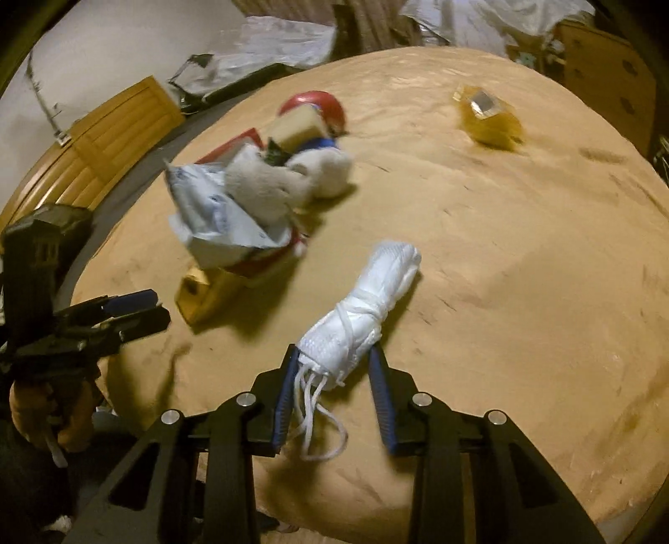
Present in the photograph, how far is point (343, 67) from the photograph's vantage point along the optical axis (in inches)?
28.79

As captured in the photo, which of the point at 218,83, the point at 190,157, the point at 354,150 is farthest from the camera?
the point at 218,83

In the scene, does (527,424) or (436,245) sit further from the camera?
(436,245)

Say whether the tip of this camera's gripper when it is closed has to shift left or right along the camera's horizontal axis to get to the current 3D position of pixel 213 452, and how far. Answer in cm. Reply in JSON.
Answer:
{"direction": "left", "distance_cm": 3.4}

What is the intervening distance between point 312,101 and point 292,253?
17.3 cm

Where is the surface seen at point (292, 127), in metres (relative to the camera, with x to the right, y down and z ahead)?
(-0.039, -0.136, 0.194)

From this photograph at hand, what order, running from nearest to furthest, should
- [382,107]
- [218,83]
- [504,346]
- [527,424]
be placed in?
[527,424] → [504,346] → [382,107] → [218,83]

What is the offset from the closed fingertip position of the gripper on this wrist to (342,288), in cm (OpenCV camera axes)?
(0.3, -3.3, 3.4)

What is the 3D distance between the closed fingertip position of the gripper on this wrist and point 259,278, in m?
0.086

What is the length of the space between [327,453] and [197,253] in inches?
5.25

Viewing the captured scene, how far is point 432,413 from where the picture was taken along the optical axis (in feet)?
0.228

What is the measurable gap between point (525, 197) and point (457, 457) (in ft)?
0.626

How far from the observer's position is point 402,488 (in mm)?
92

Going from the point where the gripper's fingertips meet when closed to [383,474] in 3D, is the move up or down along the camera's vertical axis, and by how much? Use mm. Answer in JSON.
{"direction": "down", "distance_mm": 58}

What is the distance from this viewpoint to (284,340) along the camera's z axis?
0.511ft

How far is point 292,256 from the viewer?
0.611 feet

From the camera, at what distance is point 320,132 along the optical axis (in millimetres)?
197

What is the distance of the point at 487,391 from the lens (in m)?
0.102

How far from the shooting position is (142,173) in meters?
0.789

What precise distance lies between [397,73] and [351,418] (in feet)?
2.342

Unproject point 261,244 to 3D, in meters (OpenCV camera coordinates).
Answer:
(-0.045, -0.023, 0.149)

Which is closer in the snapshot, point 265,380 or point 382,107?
point 265,380

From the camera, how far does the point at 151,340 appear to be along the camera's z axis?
0.197 metres

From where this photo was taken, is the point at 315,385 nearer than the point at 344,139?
Yes

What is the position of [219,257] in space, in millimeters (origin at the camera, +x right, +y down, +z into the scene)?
(-69, -15, 139)

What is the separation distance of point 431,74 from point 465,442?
66.1 cm

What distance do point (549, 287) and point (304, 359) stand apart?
14.3 centimetres
